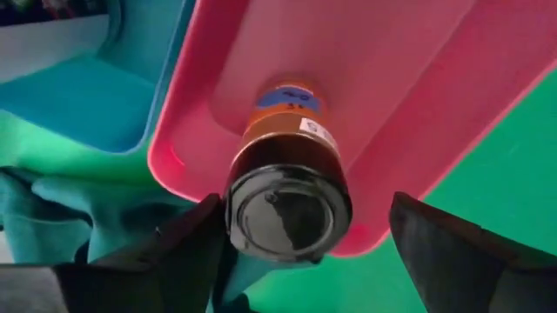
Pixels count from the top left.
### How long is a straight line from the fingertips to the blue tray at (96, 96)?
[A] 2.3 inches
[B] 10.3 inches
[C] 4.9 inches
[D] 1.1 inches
[C]

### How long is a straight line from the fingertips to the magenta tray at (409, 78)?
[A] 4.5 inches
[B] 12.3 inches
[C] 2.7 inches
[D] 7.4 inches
[A]

